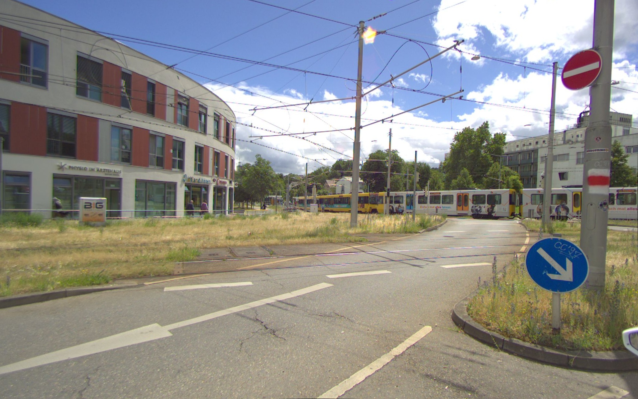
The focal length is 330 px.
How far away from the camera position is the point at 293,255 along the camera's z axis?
28.4 ft

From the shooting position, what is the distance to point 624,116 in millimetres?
70509

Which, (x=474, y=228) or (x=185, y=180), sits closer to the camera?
(x=474, y=228)

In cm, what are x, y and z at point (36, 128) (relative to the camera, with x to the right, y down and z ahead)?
(-1741, -432, 1998)

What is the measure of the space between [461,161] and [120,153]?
2750 inches

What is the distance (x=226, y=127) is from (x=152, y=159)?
14.6 meters

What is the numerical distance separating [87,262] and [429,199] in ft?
135

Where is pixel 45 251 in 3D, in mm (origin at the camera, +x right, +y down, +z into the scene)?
(-6873, 1182, 8158)

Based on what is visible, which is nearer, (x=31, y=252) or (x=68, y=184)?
(x=31, y=252)

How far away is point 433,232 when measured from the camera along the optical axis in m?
15.7

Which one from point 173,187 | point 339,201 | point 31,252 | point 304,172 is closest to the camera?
point 31,252

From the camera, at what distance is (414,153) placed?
1978 cm

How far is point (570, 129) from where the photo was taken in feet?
235

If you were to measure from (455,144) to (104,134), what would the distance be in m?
72.3

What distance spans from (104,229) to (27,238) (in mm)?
3000

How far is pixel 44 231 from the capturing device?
12.4 m

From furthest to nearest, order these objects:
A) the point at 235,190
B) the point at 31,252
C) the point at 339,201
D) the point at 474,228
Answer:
the point at 339,201, the point at 235,190, the point at 474,228, the point at 31,252

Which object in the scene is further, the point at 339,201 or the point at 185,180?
the point at 339,201

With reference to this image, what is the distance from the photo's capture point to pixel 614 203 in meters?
32.9

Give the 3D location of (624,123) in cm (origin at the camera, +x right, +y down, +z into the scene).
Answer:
(6551, -1621, 7064)

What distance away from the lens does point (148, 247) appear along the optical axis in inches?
368

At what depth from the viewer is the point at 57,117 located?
68.9 ft

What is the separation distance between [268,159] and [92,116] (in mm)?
25592
